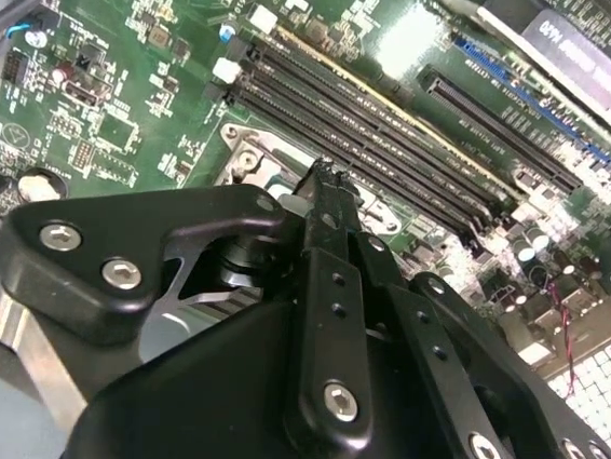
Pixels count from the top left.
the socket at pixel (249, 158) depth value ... 19.4 cm
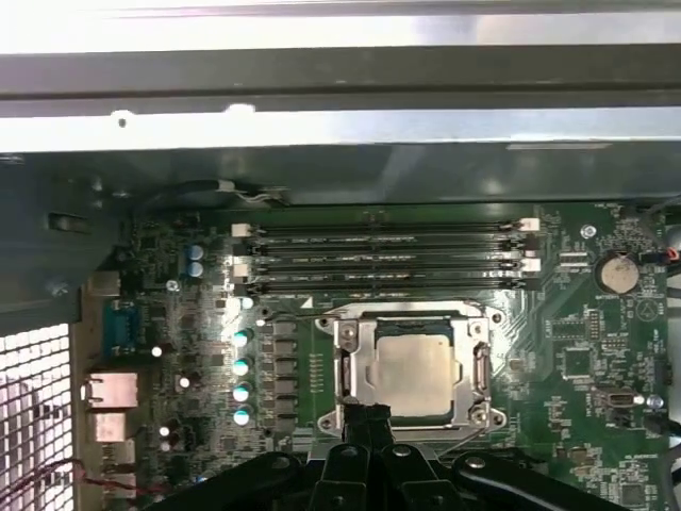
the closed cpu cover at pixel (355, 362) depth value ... 22.3 cm
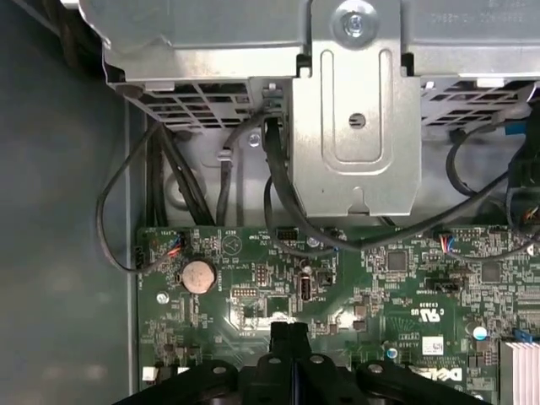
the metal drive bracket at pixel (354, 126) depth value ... 12.6 cm
